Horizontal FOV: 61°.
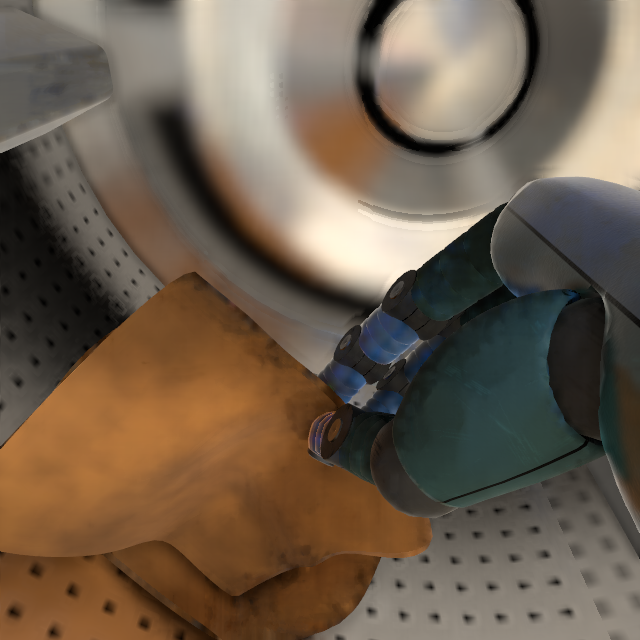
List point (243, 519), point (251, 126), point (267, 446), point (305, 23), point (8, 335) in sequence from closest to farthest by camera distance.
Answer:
1. point (267, 446)
2. point (243, 519)
3. point (8, 335)
4. point (305, 23)
5. point (251, 126)

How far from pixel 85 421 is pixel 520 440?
12.1 centimetres

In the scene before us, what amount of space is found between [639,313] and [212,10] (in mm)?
302

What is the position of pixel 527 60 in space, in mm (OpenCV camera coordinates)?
(114, -142, 296)

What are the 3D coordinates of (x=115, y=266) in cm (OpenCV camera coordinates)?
(-13.2, -3.4, 34.7)

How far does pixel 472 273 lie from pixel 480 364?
0.189ft

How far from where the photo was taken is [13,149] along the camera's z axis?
28.2cm

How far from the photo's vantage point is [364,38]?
30.3 cm

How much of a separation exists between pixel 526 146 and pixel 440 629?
0.280m

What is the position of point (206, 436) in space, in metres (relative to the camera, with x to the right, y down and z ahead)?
(-0.034, 0.035, 0.161)

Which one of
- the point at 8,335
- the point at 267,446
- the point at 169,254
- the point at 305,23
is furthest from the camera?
the point at 169,254

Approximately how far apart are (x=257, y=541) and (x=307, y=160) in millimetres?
236

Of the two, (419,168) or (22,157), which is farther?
(419,168)

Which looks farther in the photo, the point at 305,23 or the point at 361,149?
the point at 361,149

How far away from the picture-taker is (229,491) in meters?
0.203

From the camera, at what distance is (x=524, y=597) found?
0.274m

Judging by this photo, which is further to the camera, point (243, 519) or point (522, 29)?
point (522, 29)

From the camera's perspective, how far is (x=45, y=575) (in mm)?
204

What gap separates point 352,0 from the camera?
300 millimetres

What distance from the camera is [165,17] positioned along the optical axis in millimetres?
298

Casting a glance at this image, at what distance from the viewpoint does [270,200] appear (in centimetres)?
35.1

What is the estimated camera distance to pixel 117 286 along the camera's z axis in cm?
33.9

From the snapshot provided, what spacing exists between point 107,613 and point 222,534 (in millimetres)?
54
